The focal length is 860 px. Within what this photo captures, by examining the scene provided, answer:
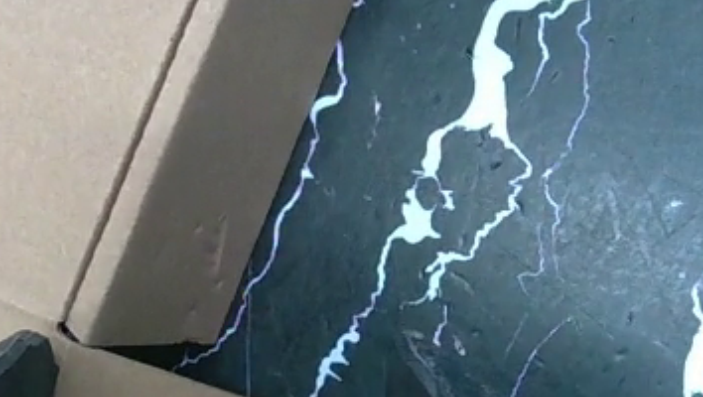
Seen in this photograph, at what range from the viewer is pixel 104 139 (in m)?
0.15

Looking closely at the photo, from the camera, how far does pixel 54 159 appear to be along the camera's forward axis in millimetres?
153

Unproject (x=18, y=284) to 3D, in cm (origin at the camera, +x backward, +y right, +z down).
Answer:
(-15.0, -6.1, 1.6)

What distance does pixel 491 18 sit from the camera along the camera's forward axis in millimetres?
202

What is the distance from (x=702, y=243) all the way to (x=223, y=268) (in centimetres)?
10.0

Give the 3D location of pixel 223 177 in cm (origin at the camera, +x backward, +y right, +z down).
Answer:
(-17.6, -2.7, -0.4)

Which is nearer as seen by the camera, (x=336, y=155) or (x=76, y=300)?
(x=76, y=300)

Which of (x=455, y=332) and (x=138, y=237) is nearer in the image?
(x=138, y=237)

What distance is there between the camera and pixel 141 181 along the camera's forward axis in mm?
150

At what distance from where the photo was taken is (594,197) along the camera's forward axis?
189 millimetres

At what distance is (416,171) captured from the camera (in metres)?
0.20

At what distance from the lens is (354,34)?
20.9cm

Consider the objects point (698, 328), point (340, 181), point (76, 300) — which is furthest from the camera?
point (340, 181)

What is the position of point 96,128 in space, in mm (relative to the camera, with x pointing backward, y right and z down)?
(-152, -46, -13)

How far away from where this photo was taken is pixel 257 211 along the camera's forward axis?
0.656 feet

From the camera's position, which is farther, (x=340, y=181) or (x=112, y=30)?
(x=340, y=181)

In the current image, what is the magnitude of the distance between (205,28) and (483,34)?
74 mm

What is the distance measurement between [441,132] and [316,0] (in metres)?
0.04

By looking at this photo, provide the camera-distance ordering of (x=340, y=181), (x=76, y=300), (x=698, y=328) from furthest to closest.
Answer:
(x=340, y=181) → (x=698, y=328) → (x=76, y=300)

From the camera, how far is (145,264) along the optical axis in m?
0.16

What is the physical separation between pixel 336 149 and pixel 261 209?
23mm

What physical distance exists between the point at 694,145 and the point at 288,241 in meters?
0.09

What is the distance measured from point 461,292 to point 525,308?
0.046ft
